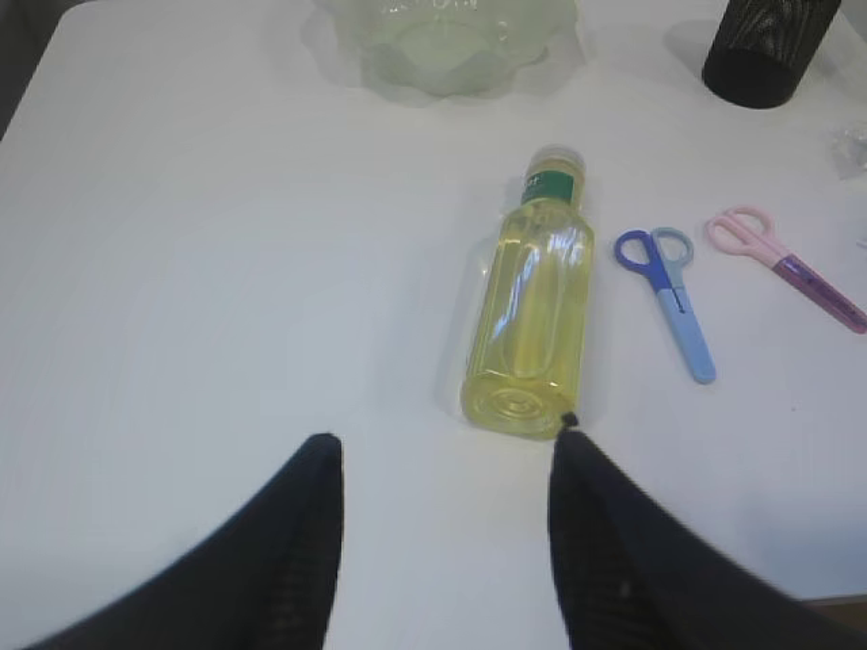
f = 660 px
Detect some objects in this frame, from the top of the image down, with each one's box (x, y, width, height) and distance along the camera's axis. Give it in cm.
clear plastic object: [325, 0, 252, 96]; 61.6 cm
black cup: [702, 0, 139, 108]; 54.1 cm
yellow bottle: [461, 148, 134, 291]; 34.7 cm
pink scissors: [707, 206, 160, 128]; 46.7 cm
blue scissors: [615, 228, 102, 157]; 44.8 cm

